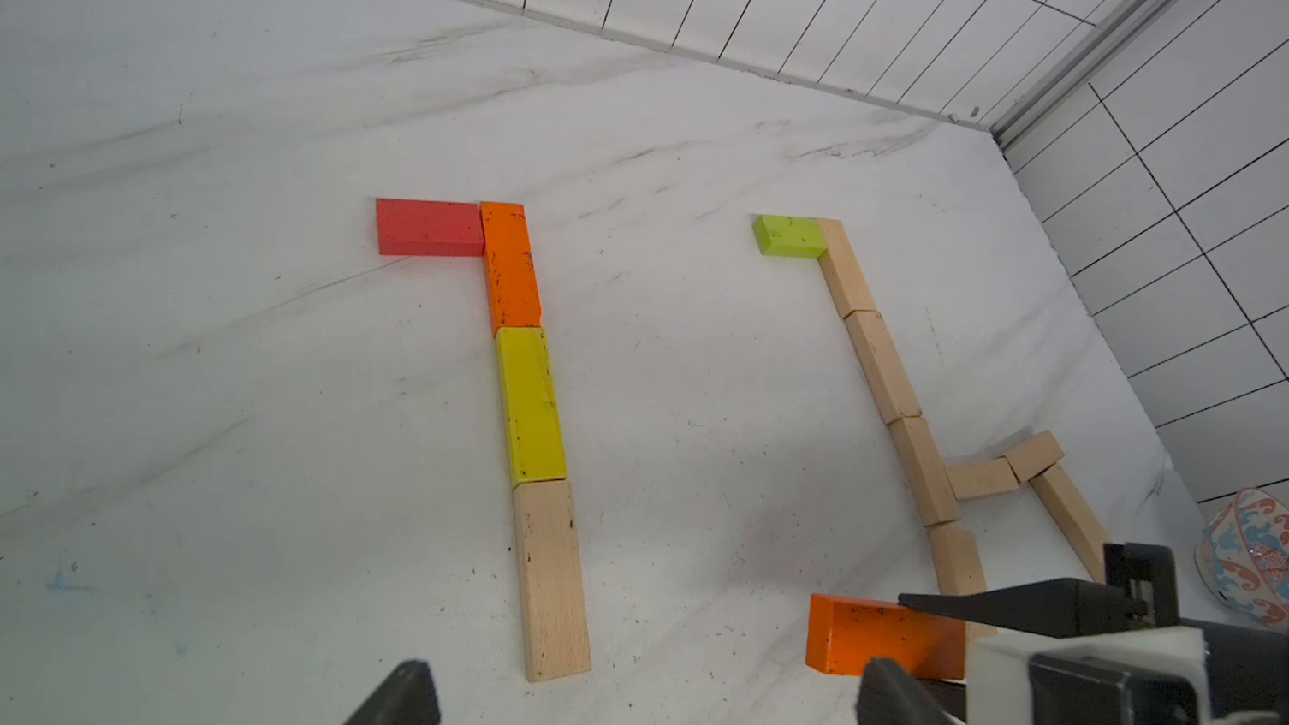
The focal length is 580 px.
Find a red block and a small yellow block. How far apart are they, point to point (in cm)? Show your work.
Red block: pixel (420, 229), depth ≈ 34.5 cm
Small yellow block: pixel (523, 343), depth ≈ 33.8 cm
Gap in the image plane ≈ 9.0 cm
Depth gap = 34.5 − 33.8 = 0.7 cm
Total distance = √(gap in the image plane² + depth gap²) = √(9.0² + 0.7²) = 9.0 cm
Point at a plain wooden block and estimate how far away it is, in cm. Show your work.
Pixel: (546, 532)
Edge pixels: (520, 583), (581, 577)
Size in pixels = √((581 − 520)² + (583 − 577)²) = 61 px
Physical size ≈ 3.1 cm
Distance from the camera = focal length × physical size / size in pixels = 580 × 3.1 / 61 = 29.5 cm
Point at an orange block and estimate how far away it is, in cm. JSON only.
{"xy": [512, 279], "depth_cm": 35.4}
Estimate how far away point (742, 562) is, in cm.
35.1
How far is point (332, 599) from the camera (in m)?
0.26
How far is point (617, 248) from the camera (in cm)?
42.0
